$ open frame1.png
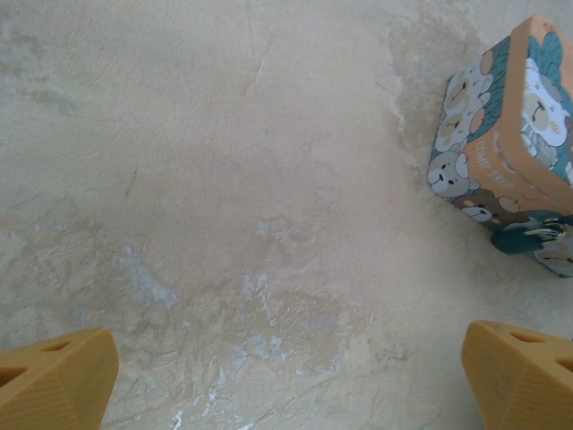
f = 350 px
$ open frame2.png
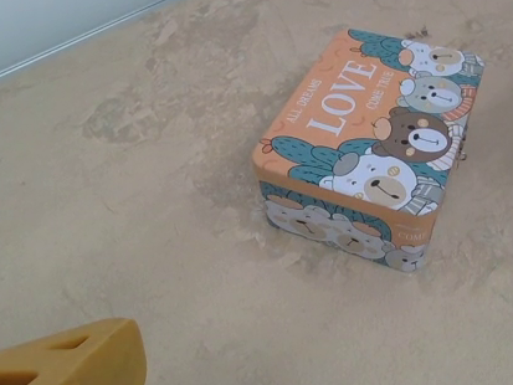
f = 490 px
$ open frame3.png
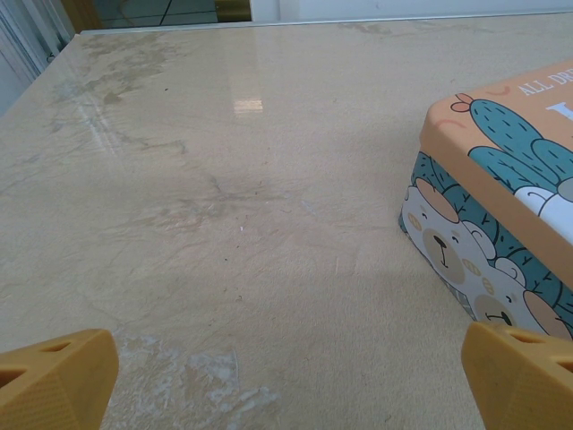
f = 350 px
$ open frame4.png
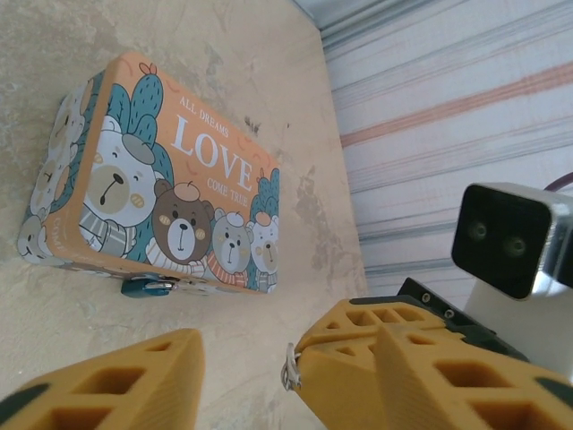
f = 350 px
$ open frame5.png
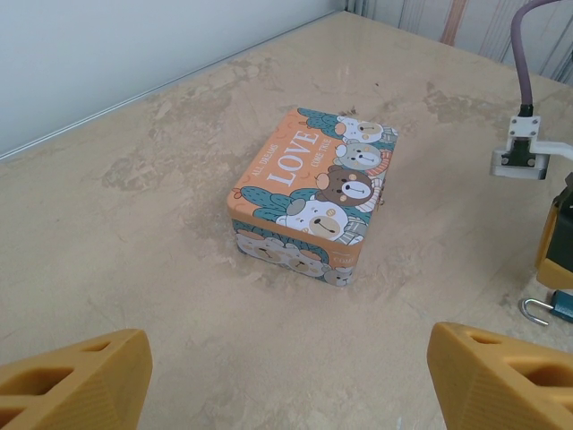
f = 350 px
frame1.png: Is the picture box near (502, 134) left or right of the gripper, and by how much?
Right: 13 centimeters
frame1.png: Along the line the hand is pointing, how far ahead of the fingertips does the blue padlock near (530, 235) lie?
15 centimeters
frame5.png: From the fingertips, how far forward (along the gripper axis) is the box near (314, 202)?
22 centimeters
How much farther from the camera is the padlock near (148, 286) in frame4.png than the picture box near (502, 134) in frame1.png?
4 centimeters
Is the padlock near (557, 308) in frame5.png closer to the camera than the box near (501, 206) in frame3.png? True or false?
False
